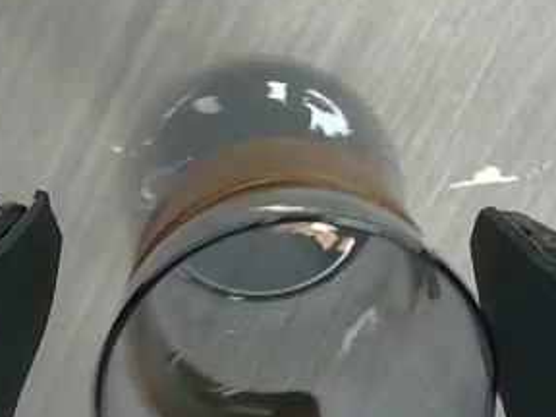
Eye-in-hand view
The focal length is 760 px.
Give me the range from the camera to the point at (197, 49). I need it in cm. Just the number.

23.9

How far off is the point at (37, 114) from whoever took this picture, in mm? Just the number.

243

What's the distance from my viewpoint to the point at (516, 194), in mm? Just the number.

263

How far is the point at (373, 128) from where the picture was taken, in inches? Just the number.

9.9

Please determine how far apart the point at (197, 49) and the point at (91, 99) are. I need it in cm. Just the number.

3.8

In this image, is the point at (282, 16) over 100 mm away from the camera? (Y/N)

Y

